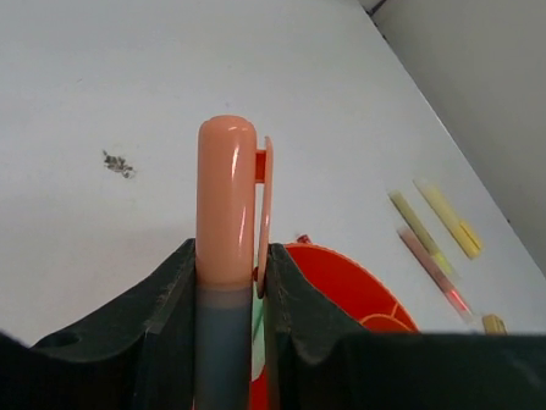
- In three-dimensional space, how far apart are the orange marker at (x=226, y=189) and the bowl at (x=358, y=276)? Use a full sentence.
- The 3D distance between the orange marker at (x=226, y=189) and the bowl at (x=358, y=276) comes to 15.5 cm.
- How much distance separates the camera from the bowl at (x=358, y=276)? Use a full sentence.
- Relative to the camera, the bowl at (x=358, y=276) sits at a depth of 24.3 cm.
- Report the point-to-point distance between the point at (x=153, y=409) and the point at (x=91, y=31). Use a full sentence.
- In the real scene, the point at (x=153, y=409) and the point at (x=91, y=31) are separated by 32.6 cm, point to point.
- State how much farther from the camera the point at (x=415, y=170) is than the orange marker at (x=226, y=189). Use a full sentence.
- The extra depth of the point at (x=415, y=170) over the orange marker at (x=226, y=189) is 50.2 cm.
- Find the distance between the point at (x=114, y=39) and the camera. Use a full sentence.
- The camera sees the point at (x=114, y=39) at a depth of 35.1 cm.
